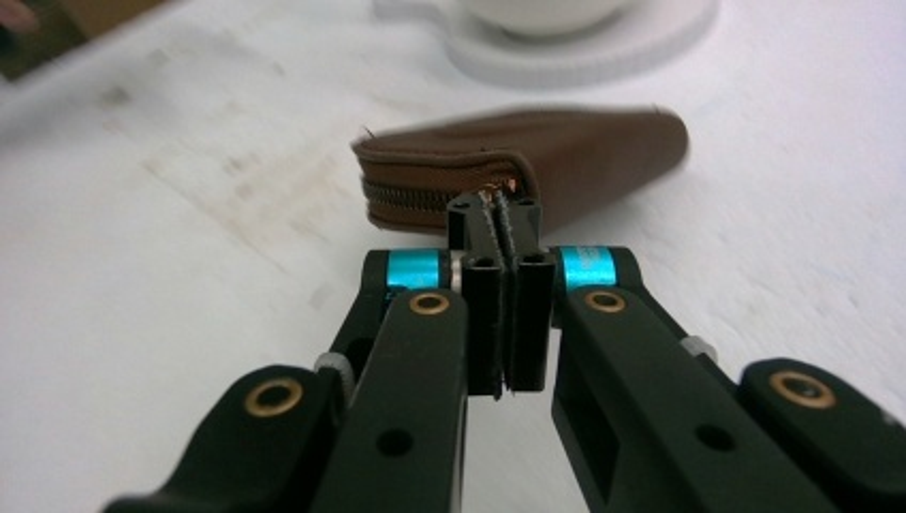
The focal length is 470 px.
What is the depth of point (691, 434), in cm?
5.0
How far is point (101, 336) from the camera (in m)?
0.209
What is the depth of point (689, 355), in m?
0.063
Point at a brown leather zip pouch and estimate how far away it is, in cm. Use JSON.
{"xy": [567, 157], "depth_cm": 14.4}
